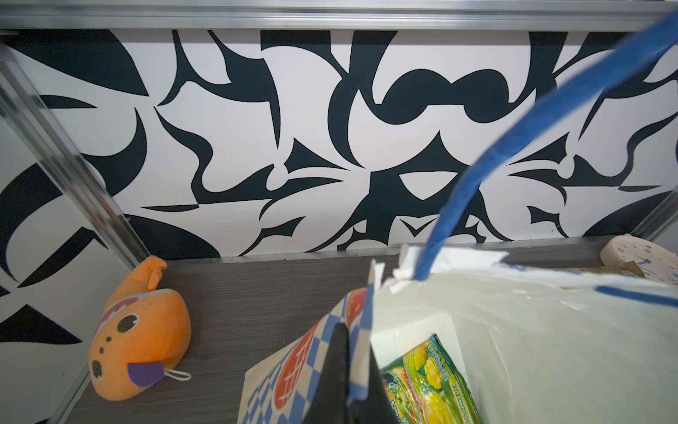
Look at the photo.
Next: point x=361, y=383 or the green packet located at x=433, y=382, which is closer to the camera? Point x=361, y=383.
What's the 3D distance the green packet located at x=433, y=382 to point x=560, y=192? 50.7 cm.
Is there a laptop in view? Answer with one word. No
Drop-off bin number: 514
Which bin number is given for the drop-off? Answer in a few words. Bin number 514
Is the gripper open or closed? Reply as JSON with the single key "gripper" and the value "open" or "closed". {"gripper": "closed"}
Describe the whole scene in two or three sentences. A dark gripper is at the edge of a white bag with a blue handle and a blue checked pattern, and a colourful green and yellow packet is inside the bag. An orange soft toy sits to the left on a dark wood-look surface, and a round pale object is at the right. Behind them are white panels covered in bold black curved shapes.
